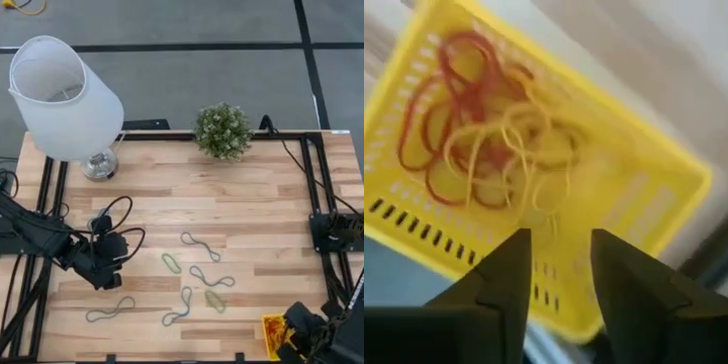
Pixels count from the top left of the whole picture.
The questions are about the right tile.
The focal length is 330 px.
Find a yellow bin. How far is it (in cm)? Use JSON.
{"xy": [631, 217], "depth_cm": 18.9}
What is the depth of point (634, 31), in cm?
19.1
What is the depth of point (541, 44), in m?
0.19
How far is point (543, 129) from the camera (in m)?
0.20
